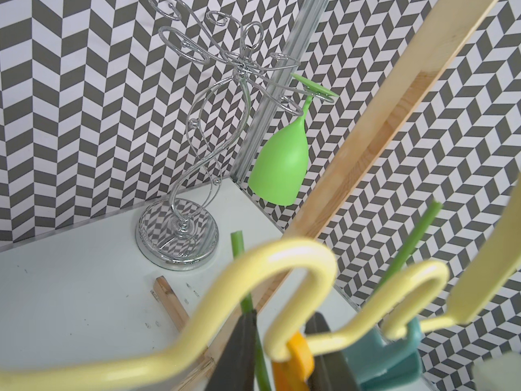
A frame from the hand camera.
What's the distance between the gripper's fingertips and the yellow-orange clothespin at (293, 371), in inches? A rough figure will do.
1 in
